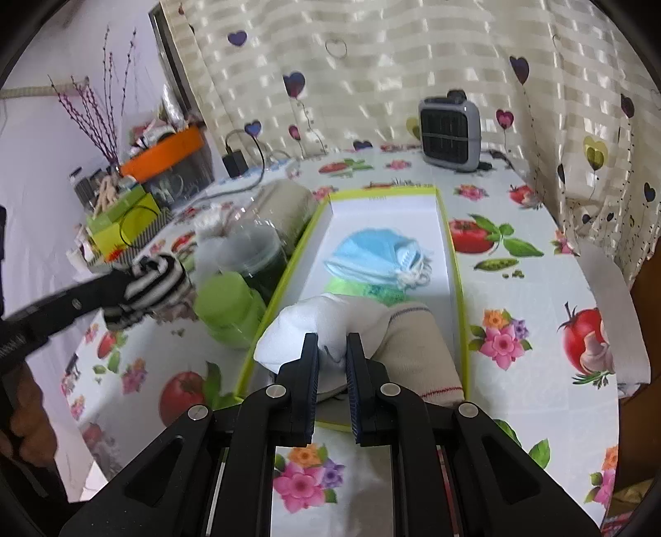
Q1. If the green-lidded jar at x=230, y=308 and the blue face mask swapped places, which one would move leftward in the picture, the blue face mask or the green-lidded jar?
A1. the blue face mask

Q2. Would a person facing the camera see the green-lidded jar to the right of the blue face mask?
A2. yes

